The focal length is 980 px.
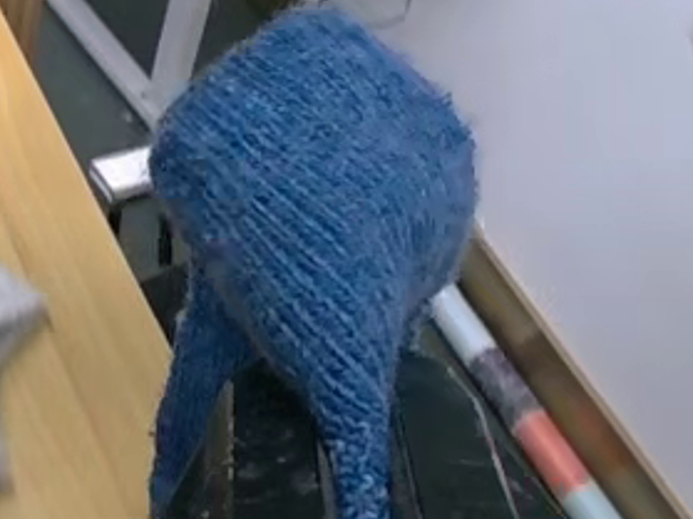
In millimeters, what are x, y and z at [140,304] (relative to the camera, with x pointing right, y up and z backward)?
(-65, -14, -302)

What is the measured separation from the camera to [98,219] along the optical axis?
32.0cm

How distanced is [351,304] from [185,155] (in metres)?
0.020

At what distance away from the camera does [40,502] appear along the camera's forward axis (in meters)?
0.244

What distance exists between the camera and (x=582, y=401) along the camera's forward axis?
3.715 ft

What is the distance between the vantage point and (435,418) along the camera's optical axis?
0.080 metres

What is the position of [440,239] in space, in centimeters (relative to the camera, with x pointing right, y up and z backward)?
(0.8, 0.2, -8.6)

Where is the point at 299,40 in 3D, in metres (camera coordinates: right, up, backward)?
(-0.004, 0.020, -0.088)

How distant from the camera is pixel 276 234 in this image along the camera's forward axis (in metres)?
0.078

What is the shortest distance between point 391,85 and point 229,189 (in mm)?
19

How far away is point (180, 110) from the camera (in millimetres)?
86

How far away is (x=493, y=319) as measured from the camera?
1.228 metres

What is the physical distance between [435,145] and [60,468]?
0.197m

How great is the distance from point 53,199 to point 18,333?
0.062 meters

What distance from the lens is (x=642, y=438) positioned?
112.0cm

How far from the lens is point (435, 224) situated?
8.5cm

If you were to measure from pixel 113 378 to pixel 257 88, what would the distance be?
8.26 inches
